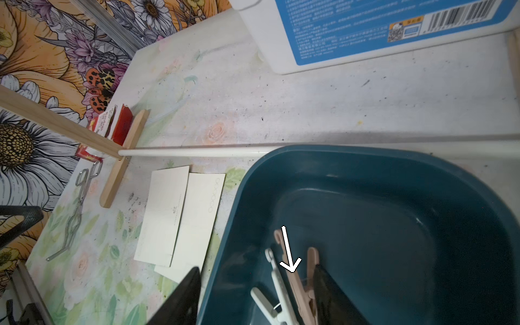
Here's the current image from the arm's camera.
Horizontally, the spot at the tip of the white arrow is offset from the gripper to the right.
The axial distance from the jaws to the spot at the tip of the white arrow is 4 cm.
